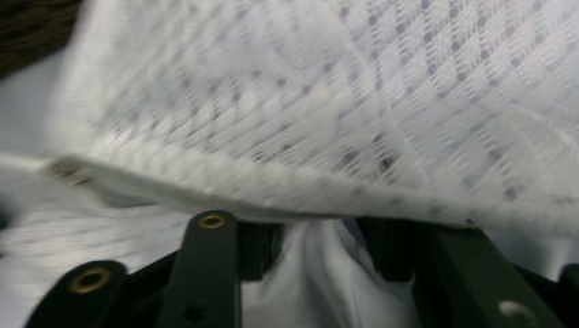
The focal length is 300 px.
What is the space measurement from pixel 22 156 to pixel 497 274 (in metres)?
0.179

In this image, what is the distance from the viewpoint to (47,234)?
0.121 metres

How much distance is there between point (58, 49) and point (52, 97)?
29 mm

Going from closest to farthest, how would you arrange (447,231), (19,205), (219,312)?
(219,312) < (447,231) < (19,205)

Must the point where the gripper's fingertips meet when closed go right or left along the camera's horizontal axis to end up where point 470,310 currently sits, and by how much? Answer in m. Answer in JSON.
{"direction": "right", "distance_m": 0.023}

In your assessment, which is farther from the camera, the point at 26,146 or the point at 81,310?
the point at 26,146

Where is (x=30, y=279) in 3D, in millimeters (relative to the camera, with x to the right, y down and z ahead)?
(-96, 43, 110)

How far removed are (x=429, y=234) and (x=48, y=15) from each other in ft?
0.639

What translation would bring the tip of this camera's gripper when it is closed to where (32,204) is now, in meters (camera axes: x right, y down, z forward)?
(-0.119, 0.011, 0.014)

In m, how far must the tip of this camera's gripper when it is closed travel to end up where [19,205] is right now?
0.125

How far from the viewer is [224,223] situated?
0.073 meters

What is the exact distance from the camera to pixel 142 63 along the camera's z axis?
13.9 cm

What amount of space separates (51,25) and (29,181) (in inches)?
3.26

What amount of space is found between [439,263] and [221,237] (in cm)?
4.9

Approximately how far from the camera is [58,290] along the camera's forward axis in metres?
0.055

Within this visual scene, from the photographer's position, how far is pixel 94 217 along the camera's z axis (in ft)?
0.423

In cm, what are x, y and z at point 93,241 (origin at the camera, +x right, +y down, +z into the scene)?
(-8.1, 3.2, 12.3)

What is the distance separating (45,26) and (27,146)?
0.062 m

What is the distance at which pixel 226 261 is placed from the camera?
60mm

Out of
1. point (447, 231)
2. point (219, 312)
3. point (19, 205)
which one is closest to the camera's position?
point (219, 312)

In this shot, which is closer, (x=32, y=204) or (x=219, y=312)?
(x=219, y=312)

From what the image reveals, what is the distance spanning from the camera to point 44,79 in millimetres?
159

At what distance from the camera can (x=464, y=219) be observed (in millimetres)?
77

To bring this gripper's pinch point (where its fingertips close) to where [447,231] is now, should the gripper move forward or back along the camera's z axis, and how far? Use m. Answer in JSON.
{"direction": "back", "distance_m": 0.041}

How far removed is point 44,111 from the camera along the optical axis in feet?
0.505

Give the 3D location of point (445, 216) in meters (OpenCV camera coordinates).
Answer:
(0.041, 0.014, 0.078)
